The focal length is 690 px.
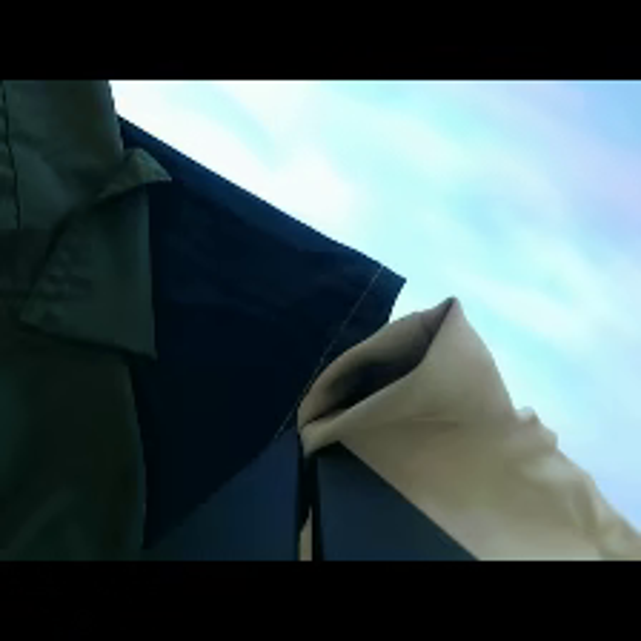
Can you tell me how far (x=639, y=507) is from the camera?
33.9 cm

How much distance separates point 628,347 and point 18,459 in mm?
293

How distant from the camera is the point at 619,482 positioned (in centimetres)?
33.8

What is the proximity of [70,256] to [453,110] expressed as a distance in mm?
197

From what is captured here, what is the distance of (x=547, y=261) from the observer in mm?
344

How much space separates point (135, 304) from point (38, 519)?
98 millimetres

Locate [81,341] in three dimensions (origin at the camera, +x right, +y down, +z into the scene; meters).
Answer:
(-0.092, 0.005, 0.292)

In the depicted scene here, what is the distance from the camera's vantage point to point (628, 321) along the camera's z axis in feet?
1.144

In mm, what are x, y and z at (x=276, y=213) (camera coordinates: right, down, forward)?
(-11, -55, 320)

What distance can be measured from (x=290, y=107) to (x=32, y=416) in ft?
0.598

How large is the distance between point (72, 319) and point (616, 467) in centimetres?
26.6

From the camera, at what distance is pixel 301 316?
1.041 ft

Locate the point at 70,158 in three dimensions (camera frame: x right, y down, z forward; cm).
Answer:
(-9.6, -7.3, 28.9)

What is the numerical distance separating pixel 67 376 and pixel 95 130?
4.20 inches

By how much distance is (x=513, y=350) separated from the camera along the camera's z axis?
33.5cm

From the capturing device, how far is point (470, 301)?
334 millimetres

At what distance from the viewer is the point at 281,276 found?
318mm

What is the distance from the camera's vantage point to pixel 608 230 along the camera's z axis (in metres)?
0.352
